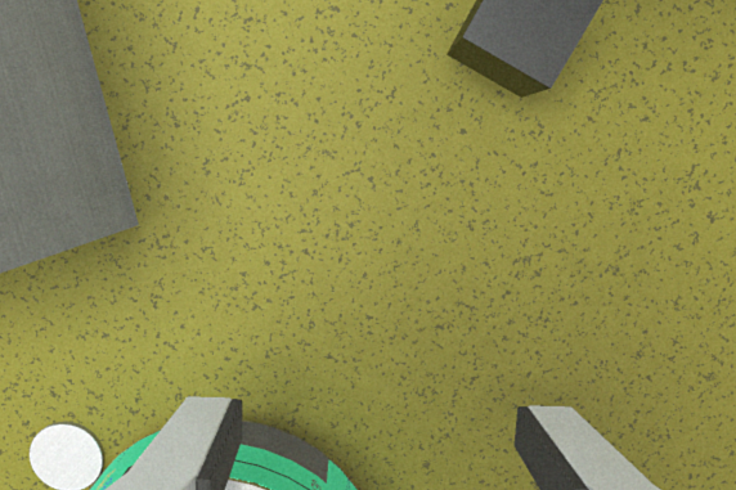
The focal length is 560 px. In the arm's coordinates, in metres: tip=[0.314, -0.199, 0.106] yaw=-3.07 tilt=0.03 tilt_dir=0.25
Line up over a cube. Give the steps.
Cube: pixel (526, 22)
Going straight down, the gripper lands at: (374, 365)
Offset right in the picture: about 0.027 m
Offset up in the picture: about 0.083 m
Picture right, in the arm's axes = (cos(yaw), sin(yaw)) = (cos(-3.07), sin(-3.07)) = (-0.997, -0.072)
Picture up, in the arm's axes = (-sin(yaw), cos(yaw)) = (0.072, -0.997)
Move = offset right * picture right + offset up * picture up = 0.027 * (-0.997, -0.072) + 0.083 * (0.072, -0.997) = (-0.021, -0.085) m
Goal = tip + move = (0.314, -0.199) + (-0.021, -0.085) = (0.293, -0.284) m
Length of the move = sqrt((-0.021)^2 + (-0.085)^2) = 0.088 m
Already lined up (within 0.02 m)? 0.088 >= 0.02, so no
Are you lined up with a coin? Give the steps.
Coin: pixel (67, 455)
Going straight down, the gripper lands at: (374, 365)
Offset right in the picture: about -0.084 m
Offset up in the picture: about -0.029 m
Picture right, in the arm's axes = (cos(yaw), sin(yaw)) = (cos(-3.07), sin(-3.07)) = (-0.997, -0.072)
Picture up, in the arm's axes = (-sin(yaw), cos(yaw)) = (0.072, -0.997)
Move = offset right * picture right + offset up * picture up = -0.084 * (-0.997, -0.072) + (-0.029) * (0.072, -0.997) = (0.082, 0.035) m
Goal = tip + move = (0.314, -0.199) + (0.082, 0.035) = (0.396, -0.164) m
Length of the move = sqrt(0.082^2 + 0.035^2) = 0.089 m
Lined up (within 0.02 m)? 0.089 >= 0.02, so no
